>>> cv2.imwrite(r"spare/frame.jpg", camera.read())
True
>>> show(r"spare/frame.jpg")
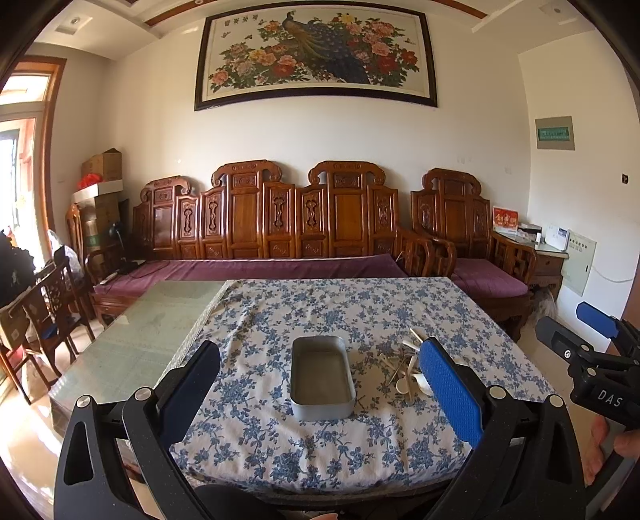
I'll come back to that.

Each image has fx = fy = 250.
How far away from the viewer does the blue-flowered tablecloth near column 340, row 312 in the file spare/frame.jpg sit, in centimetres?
80 cm

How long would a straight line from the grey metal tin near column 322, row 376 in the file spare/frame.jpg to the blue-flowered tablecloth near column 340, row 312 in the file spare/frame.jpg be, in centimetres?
29 cm

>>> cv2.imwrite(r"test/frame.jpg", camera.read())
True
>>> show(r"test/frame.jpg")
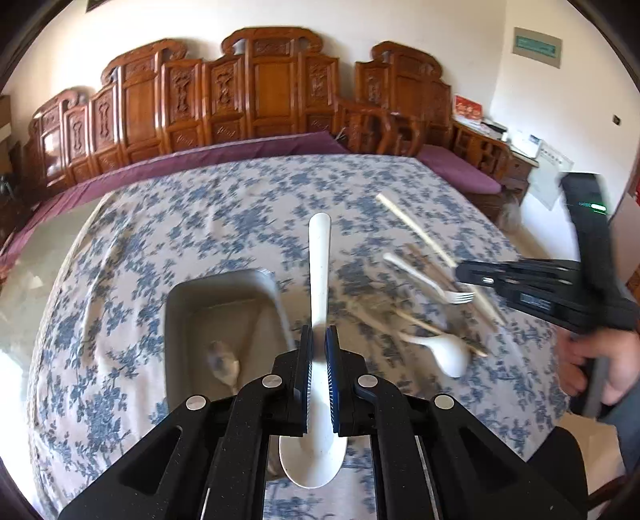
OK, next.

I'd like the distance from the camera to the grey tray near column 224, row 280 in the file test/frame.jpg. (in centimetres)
26 cm

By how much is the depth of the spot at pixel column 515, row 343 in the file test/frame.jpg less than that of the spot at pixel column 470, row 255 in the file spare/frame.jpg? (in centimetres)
136 cm

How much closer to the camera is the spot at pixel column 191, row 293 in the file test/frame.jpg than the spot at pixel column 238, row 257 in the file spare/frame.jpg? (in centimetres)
142 cm

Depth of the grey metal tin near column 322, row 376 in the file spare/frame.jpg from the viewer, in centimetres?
53 cm

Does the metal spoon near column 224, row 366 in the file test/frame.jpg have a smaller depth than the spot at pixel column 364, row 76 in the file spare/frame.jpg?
yep

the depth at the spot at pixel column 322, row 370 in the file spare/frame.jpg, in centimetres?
55 cm

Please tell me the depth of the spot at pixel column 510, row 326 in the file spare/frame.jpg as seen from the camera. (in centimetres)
127 cm

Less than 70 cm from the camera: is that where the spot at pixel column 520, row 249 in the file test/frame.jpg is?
nope

